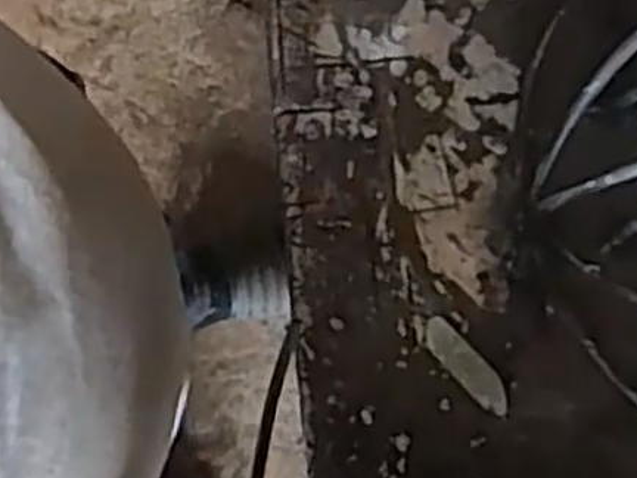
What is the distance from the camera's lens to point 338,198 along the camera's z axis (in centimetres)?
38.5

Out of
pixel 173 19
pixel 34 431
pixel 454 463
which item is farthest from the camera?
pixel 173 19

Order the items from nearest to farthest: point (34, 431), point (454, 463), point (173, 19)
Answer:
1. point (34, 431)
2. point (454, 463)
3. point (173, 19)

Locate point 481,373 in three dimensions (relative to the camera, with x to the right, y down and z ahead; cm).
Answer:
(5.8, 4.7, 37.3)

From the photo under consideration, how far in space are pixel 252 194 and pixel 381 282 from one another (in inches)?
36.16

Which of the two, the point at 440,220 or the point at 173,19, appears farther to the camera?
the point at 173,19

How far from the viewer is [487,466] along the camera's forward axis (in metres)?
0.372

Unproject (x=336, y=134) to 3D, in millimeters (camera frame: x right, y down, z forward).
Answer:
(7, -39, 390)

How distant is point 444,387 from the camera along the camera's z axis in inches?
14.74

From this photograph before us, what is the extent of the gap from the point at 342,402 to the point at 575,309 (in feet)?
0.297

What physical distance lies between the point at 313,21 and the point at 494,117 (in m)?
0.077

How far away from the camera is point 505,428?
376 millimetres

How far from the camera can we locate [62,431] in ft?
0.959

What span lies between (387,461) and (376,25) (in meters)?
0.160

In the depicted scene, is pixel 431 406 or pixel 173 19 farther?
pixel 173 19

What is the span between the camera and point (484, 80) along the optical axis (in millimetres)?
394

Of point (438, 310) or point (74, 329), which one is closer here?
point (74, 329)

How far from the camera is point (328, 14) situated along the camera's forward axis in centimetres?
39.6

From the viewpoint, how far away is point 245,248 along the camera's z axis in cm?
125.3

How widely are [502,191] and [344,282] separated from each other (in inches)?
2.68

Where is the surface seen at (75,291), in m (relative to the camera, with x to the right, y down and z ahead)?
(-0.065, 0.014, 0.291)

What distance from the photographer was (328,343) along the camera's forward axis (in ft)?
1.233

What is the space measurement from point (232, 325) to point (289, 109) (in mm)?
883
